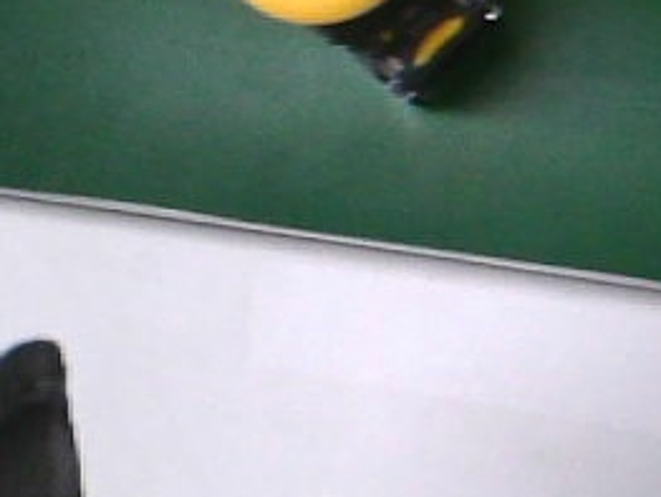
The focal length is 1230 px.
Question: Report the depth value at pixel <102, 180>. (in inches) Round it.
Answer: 11

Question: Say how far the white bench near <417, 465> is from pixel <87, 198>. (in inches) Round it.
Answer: 4

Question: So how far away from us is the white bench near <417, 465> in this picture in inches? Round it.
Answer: 13

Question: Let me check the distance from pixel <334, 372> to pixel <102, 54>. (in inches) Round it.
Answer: 4

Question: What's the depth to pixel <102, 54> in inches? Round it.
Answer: 11

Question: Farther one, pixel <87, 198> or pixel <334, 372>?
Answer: pixel <334, 372>

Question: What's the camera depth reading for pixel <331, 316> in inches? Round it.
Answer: 13

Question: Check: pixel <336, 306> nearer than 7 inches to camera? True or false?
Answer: false

